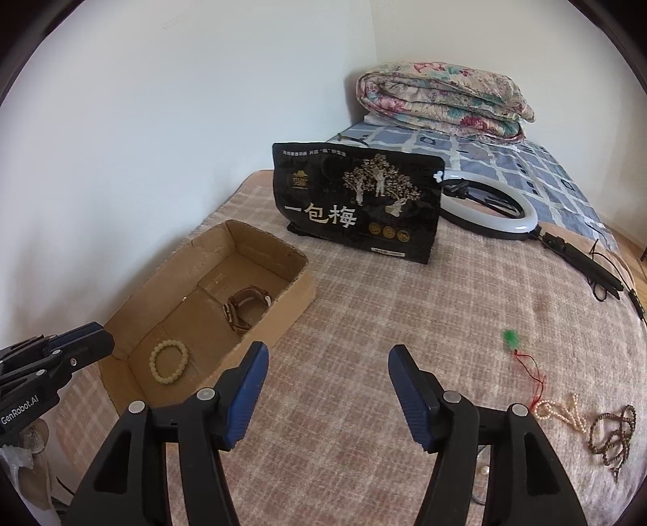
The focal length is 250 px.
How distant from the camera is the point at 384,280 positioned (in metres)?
0.310

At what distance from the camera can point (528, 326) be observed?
0.751 feet

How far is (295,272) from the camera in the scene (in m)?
0.293

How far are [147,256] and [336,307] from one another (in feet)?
1.162

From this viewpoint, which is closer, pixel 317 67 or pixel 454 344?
pixel 454 344

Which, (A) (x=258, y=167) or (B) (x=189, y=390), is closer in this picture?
(B) (x=189, y=390)

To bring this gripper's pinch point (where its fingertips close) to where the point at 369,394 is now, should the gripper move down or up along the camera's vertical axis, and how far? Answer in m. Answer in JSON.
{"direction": "down", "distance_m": 0.072}

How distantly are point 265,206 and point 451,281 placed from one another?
366mm

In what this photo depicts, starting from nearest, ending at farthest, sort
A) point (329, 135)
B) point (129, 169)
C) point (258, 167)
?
point (129, 169)
point (258, 167)
point (329, 135)

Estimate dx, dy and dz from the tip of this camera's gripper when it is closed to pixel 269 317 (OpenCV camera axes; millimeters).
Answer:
(-53, -2, 96)

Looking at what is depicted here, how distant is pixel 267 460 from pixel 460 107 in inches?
45.88

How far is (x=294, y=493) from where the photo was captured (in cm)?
15.7

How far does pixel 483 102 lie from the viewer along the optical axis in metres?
0.628

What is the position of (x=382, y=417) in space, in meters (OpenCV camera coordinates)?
(0.052, 0.125, 0.199)

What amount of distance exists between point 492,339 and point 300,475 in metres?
0.245

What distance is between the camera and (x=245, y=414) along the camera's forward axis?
0.076 metres

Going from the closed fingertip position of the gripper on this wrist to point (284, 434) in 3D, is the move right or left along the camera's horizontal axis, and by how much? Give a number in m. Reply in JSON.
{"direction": "left", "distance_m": 0.039}

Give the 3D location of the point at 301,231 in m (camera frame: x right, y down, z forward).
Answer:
(-0.039, -0.081, 0.400)

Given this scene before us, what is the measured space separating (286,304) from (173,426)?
0.184m

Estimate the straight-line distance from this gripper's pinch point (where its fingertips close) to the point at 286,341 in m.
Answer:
0.147

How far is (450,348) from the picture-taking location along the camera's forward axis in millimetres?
234

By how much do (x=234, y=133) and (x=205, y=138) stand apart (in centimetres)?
8.5

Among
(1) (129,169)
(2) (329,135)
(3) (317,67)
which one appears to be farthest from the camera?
(2) (329,135)

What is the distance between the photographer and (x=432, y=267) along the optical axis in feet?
1.038

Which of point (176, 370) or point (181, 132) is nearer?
point (176, 370)

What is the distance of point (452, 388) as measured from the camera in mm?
205

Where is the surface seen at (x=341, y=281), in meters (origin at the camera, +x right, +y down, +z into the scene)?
(0.020, 0.000, 0.318)
